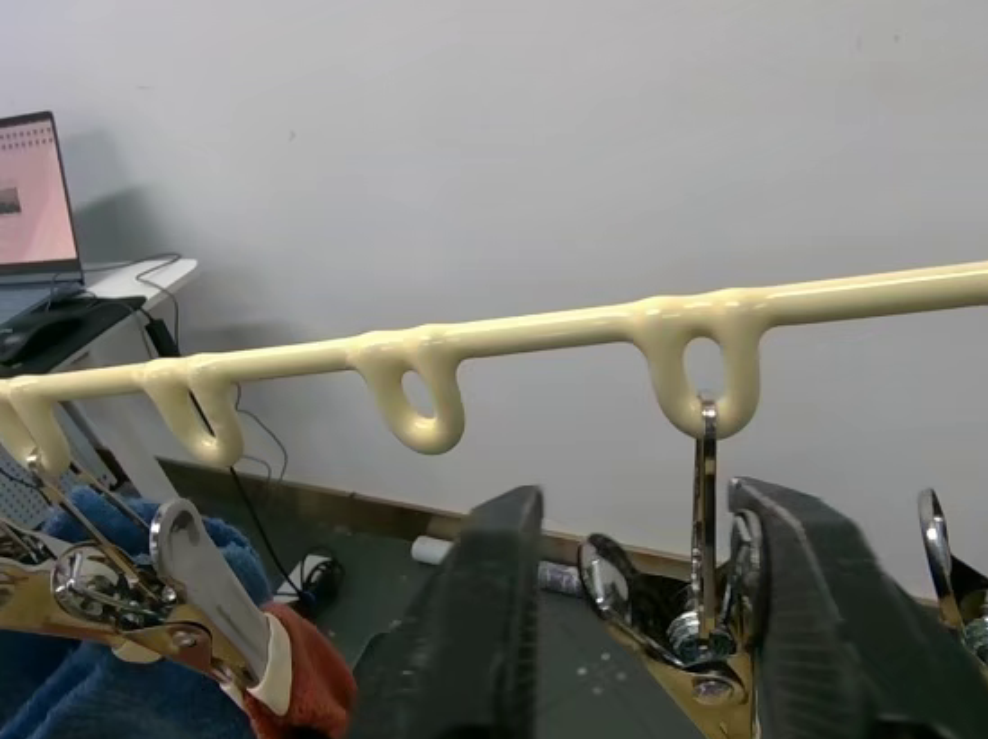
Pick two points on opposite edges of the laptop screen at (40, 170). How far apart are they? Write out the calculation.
Actual size: about 22.3 cm
Opposite edges: (40, 112), (40, 274)
Size in the image = 274 - 112 = 162 px
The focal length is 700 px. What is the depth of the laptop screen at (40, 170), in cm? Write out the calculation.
Depth = focal length * actual size / size in the image = 700 * 22.3 / 162 = 96.4 cm
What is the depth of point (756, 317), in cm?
10.0
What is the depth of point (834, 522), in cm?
8.3
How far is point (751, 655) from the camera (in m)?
0.098
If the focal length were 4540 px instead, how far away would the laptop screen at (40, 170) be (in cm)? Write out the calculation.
Depth = focal length * actual size / size in the image = 4540 * 22.3 / 162 = 625.0 cm
